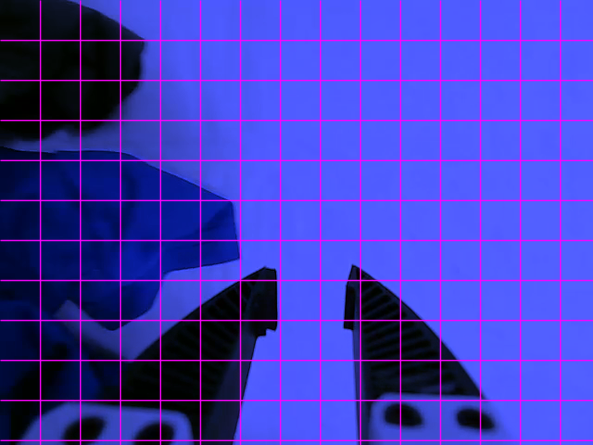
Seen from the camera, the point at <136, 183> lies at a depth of 7.2 in.
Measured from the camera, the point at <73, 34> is 6.6 in away.
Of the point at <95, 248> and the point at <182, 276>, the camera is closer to the point at <95, 248>.
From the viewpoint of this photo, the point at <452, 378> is 3.4 in away.
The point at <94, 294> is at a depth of 7.6 in.
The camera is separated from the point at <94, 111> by 7.4 in.
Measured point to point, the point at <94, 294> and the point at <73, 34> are 4.3 in apart.
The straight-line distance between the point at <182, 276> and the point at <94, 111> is 3.5 in.
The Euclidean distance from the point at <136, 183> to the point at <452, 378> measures 5.8 in.
